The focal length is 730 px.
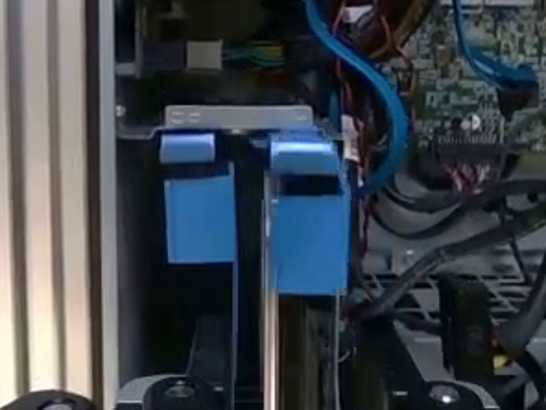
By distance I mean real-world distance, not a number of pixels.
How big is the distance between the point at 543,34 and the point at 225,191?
20.9 centimetres

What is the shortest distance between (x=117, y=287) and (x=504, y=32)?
0.233 meters

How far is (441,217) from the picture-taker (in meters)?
0.373

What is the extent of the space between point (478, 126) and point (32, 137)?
22.2 centimetres

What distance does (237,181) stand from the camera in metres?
0.226

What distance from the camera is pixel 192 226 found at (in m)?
0.222

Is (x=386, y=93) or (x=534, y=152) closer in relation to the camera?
(x=386, y=93)

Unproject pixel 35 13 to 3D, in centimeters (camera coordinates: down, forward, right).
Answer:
(-9.5, 35.2, -11.9)

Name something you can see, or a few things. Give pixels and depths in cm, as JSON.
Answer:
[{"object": "disk", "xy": [301, 405], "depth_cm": 22.5}]

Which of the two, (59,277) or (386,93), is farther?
(59,277)

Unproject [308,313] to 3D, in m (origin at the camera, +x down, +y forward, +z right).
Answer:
(0.031, 0.222, 0.010)

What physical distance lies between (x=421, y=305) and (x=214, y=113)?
15.6 cm

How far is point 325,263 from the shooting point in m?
0.216

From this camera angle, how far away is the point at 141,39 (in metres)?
0.226

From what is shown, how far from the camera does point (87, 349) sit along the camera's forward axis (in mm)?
384

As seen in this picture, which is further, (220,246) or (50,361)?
(50,361)

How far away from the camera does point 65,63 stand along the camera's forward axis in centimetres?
35.7

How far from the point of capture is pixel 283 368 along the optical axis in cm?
22.3
